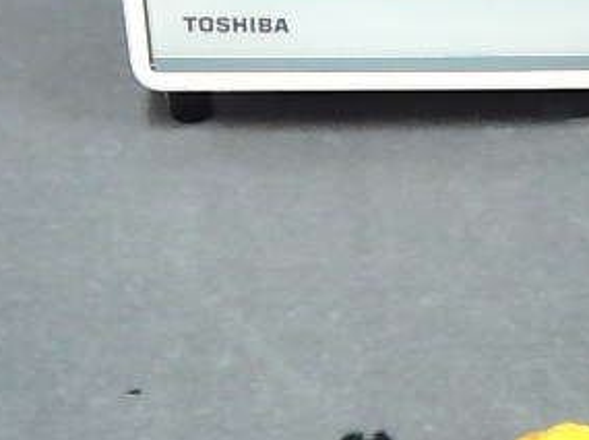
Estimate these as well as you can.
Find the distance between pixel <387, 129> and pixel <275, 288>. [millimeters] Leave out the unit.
125
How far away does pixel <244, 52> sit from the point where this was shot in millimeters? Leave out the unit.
392
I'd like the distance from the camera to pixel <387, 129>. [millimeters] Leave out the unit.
426
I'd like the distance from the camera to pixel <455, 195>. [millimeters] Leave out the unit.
381
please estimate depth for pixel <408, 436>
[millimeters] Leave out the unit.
275
